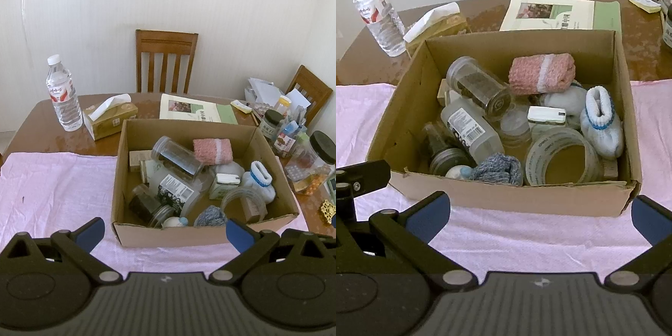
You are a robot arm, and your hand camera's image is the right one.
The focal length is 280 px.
Prompt: How far does the camera sit from the tissue box at (436, 22), in centimeters?
Response: 50.3 centimetres

Prompt: Length of the pink knitted cloth at (542, 73), in centimeters?
Response: 9.0 centimetres

